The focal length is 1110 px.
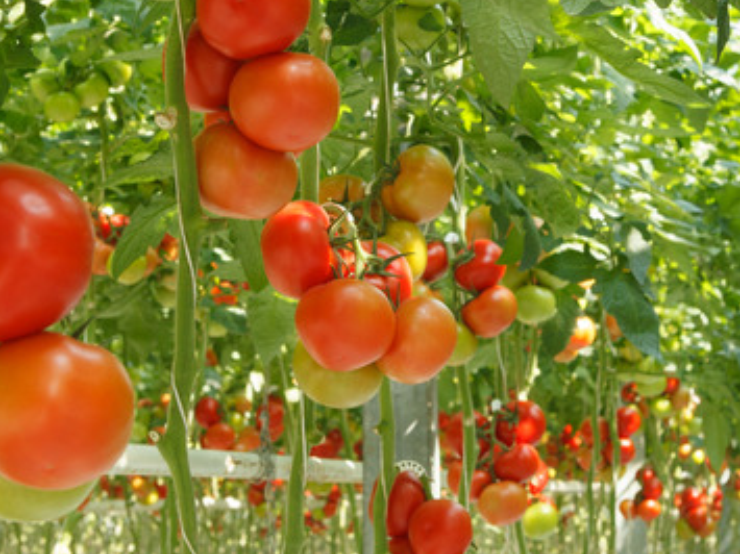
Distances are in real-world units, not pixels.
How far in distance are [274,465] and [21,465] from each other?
3.74 ft

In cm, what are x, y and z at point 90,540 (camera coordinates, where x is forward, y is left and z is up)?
(829, 200, -189)

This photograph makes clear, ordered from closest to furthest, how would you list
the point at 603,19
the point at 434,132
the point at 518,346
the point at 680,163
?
the point at 434,132 < the point at 603,19 < the point at 518,346 < the point at 680,163

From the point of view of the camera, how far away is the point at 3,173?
1.43ft

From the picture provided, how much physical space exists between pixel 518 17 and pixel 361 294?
222 millimetres

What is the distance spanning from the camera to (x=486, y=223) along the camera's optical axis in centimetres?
137

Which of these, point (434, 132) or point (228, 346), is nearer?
point (434, 132)

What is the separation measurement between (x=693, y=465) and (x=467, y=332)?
6389 mm

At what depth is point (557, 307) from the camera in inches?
58.2

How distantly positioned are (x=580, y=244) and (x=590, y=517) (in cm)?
110

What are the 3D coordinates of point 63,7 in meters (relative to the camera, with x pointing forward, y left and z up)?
(1.66, 0.45, 0.40)

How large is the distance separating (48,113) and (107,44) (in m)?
0.24

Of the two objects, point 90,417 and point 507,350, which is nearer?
point 90,417

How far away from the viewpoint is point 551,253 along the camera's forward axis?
139 centimetres

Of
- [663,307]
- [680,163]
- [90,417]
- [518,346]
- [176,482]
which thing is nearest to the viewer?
[90,417]

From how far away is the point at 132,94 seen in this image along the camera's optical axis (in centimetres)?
188

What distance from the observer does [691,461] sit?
6.79 metres

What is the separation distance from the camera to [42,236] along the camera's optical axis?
0.43 meters

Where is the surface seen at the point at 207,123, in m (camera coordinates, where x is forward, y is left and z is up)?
(0.67, 0.10, 0.09)

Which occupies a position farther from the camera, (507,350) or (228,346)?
(228,346)

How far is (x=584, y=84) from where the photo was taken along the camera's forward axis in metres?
1.65

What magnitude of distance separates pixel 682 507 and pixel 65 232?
201 inches

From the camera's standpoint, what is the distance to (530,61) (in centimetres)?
123
